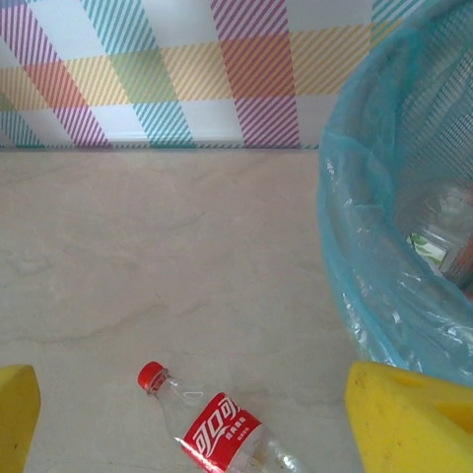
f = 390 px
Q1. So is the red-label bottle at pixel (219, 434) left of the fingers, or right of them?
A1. right

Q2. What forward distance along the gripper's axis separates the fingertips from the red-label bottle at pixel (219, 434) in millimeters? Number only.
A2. 156

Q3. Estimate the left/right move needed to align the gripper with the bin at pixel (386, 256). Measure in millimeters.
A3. 81 to the right

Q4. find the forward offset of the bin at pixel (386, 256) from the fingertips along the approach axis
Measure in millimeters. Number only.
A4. 71

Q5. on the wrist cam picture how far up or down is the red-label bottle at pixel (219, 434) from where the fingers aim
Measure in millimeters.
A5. 226 down

